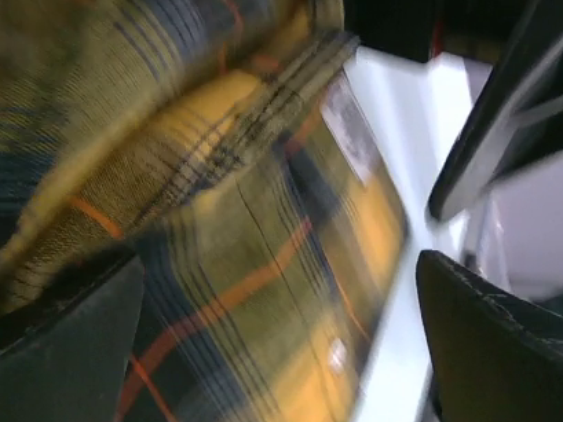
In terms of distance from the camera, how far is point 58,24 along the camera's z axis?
0.419 feet

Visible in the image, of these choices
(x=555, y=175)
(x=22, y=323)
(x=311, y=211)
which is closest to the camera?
(x=22, y=323)

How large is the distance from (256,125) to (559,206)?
72.3cm

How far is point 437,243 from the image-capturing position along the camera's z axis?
0.502 metres

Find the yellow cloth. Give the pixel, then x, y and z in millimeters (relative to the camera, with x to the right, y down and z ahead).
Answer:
(252, 320), at (-10, 38, 188)

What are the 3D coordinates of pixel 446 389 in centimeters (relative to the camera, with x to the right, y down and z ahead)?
(3.8, 4.1, 12.4)

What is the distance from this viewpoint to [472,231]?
0.638m

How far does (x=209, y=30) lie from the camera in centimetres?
15.6

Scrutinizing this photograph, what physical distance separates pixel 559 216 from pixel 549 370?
2.590 ft

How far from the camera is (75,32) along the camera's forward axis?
0.127 metres

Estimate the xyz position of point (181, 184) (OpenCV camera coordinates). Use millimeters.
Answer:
(-28, -7, 147)

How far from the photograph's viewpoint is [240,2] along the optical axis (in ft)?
0.549

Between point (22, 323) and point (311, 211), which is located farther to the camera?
point (311, 211)

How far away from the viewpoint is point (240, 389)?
0.185m

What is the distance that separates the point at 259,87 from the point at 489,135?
7.3 cm

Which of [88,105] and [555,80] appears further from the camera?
[555,80]

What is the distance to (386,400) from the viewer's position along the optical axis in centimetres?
36.3

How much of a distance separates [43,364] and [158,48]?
0.085m
